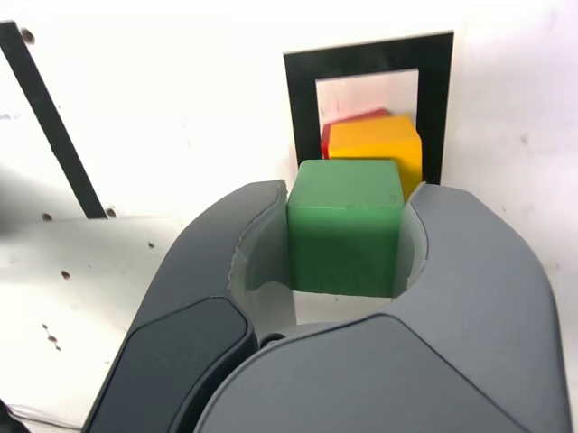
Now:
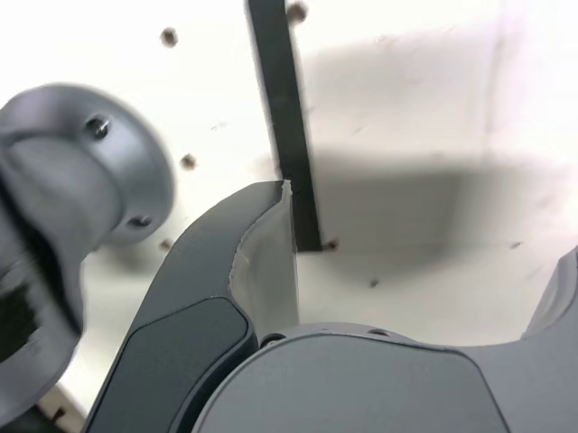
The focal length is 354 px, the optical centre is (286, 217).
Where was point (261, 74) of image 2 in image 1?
[18, 79]
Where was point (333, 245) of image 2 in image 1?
[113, 212]
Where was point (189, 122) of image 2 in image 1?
out of view
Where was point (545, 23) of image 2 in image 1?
[183, 47]
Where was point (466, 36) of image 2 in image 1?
[138, 54]
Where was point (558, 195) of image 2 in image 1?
[248, 172]
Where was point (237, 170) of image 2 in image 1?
[26, 151]
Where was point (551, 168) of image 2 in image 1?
[233, 150]
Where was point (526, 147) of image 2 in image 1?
[210, 134]
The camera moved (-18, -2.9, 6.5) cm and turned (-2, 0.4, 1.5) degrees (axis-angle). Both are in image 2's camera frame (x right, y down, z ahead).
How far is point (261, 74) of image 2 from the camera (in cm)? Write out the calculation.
In image 1: (18, 79)
Lens distortion: small
With the camera's turn undone = (18, 79) rotated by (2, -0.4, -1.5) degrees = (7, 71)
Disparity in x = 7 - 261 = -254 px
Pixels from centre = 7 - 286 = -279 px
Depth = (focal length * move right - pixels from centre * move ahead) / disparity = (354 * (-18) - (-279) * 6.5) / (-254) = (-6372 - (-1813.5)) / (-254) = -4558.5 / (-254) = 17.9 cm
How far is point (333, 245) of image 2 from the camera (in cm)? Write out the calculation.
In image 1: (113, 212)
Lens distortion: small
With the camera's turn undone = (113, 212) rotated by (2, -0.4, -1.5) degrees = (110, 204)
Disparity in x = 110 - 333 = -223 px
Pixels from centre = 110 - 286 = -176 px
Depth = (focal length * move right - pixels from centre * move ahead) / disparity = (354 * (-18) - (-176) * 6.5) / (-223) = (-6372 - (-1144)) / (-223) = -5228 / (-223) = 23.4 cm
